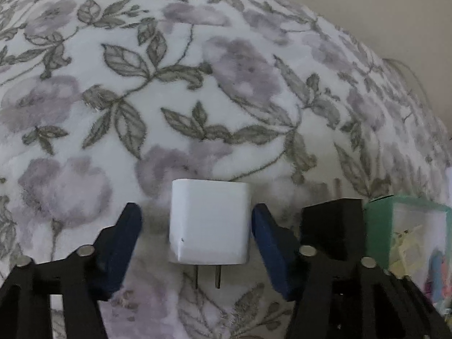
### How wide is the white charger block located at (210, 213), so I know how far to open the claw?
about 3.8 cm

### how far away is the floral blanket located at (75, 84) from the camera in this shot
about 13.9 cm

